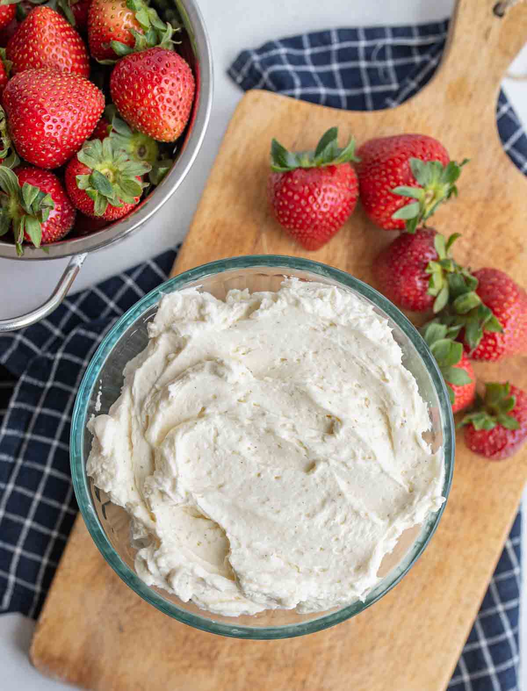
the red strawberry at 313,189 camera distance: 18.9 inches
camera depth of the spot at pixel 272,353: 17.1 inches
distance between the red strawberry at 313,189 and the glass bowl at 109,390: 5.2 inches
the spot at pixel 364,575 observed depth: 16.7 inches
depth at the glass bowl at 109,390: 18.6 inches
distance from the clear glass bowl rim at 81,423 to the strawberry green stem at 315,157: 6.5 inches
estimated depth of the strawberry green stem at 315,157: 19.1 inches
estimated depth of the clear glass bowl rim: 18.2 inches
